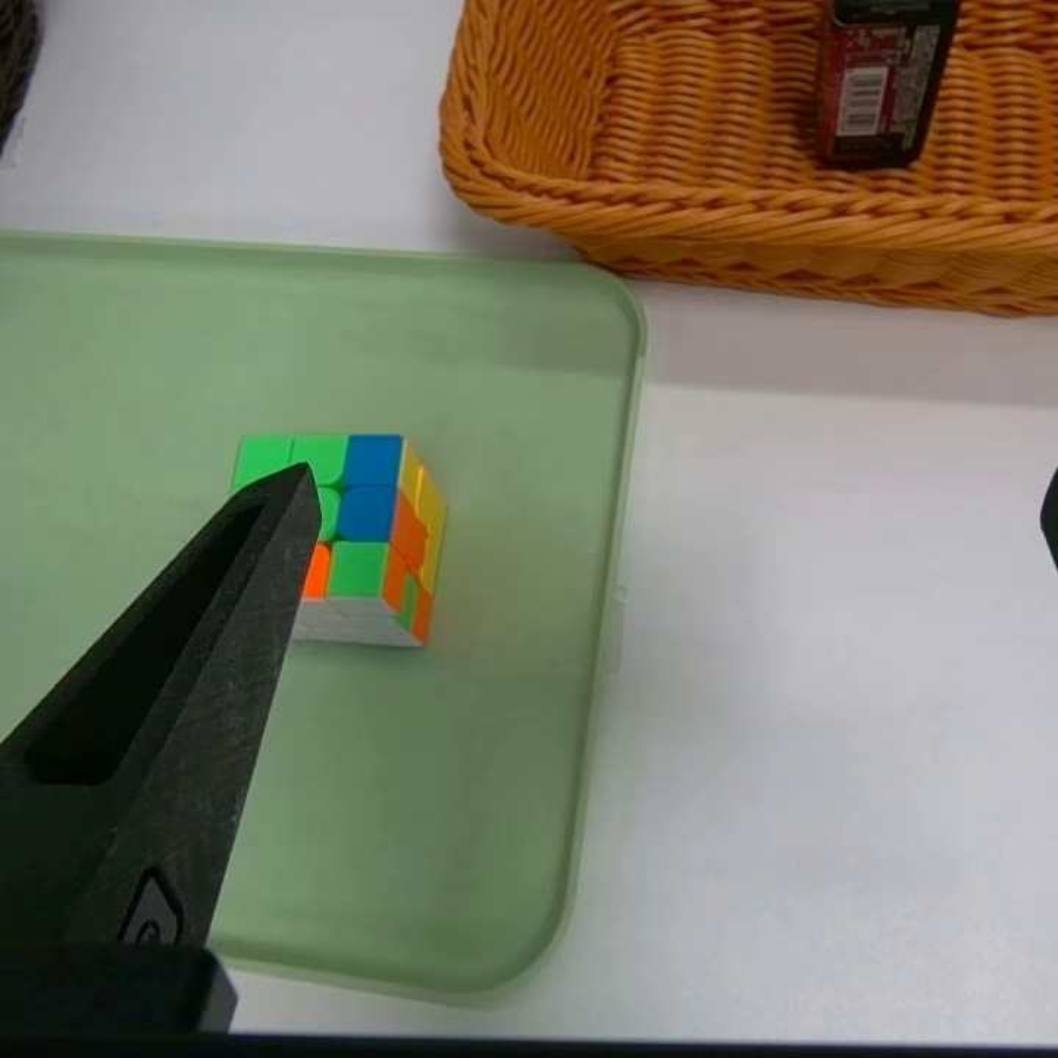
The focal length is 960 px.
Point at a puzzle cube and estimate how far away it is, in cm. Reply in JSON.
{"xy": [369, 597], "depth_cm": 29.0}
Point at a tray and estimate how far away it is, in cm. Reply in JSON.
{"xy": [55, 369], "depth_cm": 39.7}
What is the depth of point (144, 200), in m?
0.429
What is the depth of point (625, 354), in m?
0.375
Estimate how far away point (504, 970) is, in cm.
30.0
